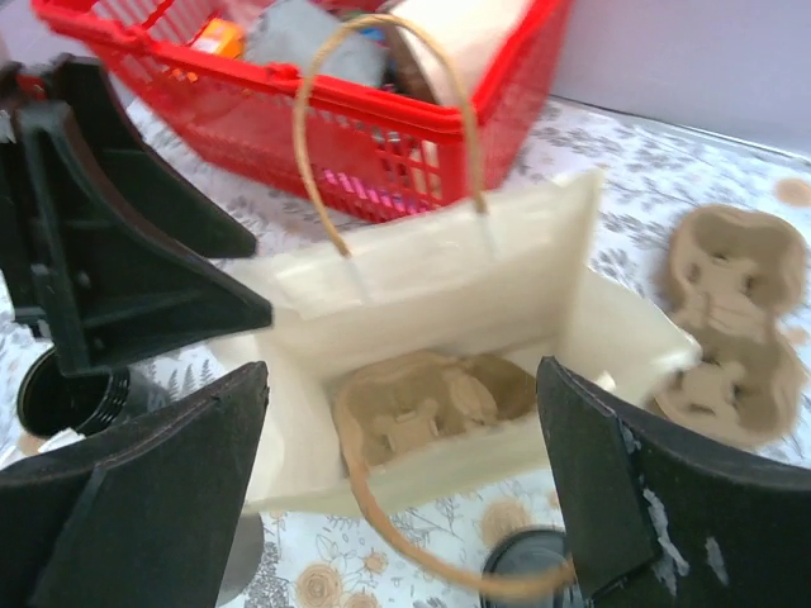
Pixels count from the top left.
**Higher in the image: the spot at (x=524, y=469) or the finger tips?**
the finger tips

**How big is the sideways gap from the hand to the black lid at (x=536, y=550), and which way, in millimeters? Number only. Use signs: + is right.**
+88

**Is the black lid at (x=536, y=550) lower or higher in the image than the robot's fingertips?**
lower

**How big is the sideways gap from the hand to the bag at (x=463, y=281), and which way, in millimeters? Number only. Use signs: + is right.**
+36

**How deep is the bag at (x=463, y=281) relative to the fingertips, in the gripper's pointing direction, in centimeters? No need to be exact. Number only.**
13

